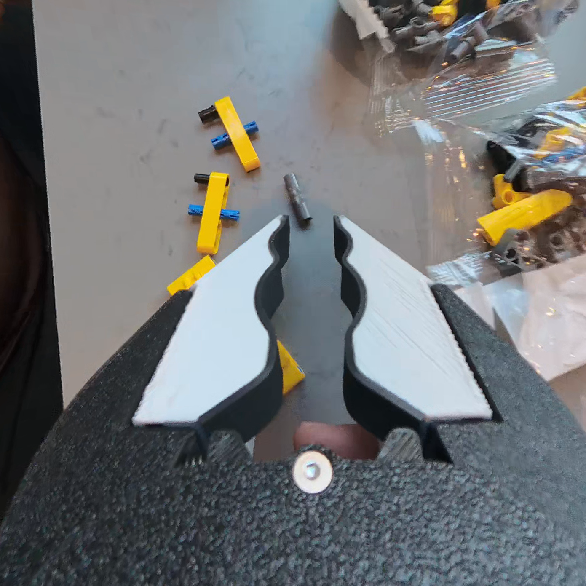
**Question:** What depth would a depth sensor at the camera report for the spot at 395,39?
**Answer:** 5.7 inches

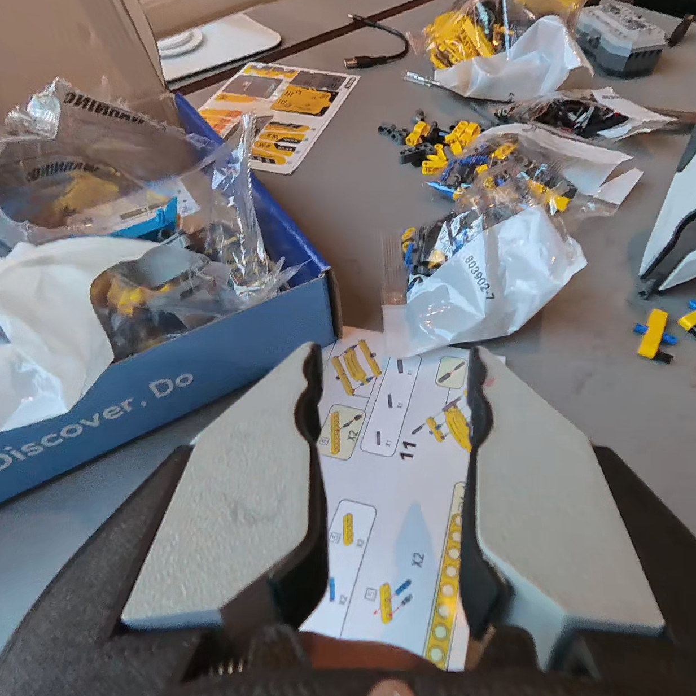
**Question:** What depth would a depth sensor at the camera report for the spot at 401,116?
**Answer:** 18.0 inches

